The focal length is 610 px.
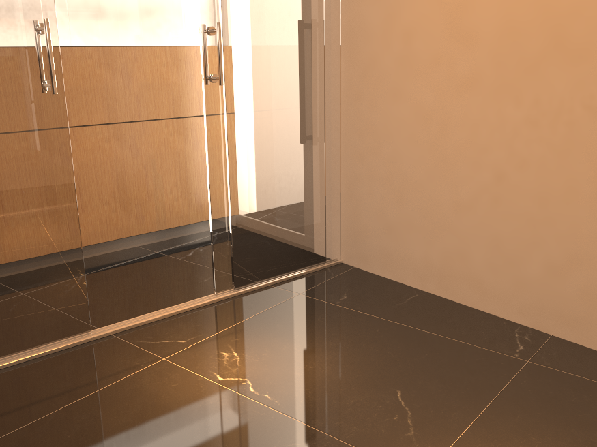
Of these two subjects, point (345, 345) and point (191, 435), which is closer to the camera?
point (191, 435)

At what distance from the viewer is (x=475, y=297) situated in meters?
3.32

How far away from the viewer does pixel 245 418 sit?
2355 millimetres

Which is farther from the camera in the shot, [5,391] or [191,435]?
[5,391]

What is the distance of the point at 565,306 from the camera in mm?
2928

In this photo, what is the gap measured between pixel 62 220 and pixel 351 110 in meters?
1.85

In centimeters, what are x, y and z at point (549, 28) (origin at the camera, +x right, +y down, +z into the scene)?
(113, -88, 273)

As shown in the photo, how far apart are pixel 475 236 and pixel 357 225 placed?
88cm

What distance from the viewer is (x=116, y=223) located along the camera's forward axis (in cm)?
432

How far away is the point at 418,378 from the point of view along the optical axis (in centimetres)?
263

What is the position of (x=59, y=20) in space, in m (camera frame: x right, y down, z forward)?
(-1.52, -1.29, 3.81)

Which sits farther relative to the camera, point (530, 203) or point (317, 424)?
point (530, 203)

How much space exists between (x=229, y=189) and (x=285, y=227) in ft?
1.62

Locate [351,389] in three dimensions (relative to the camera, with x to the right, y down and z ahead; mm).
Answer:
(220, 696, 2548)

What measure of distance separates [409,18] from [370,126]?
0.67m

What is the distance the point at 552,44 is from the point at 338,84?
54.0 inches

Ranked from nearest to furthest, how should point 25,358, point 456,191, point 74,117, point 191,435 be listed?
point 191,435
point 25,358
point 456,191
point 74,117

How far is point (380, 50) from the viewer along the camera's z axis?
3503mm

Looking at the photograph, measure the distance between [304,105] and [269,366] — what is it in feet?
5.36

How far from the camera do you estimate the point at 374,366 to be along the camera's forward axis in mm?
2735

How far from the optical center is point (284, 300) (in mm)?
3487

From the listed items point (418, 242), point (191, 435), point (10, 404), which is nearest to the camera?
point (191, 435)

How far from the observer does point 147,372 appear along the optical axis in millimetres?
2707
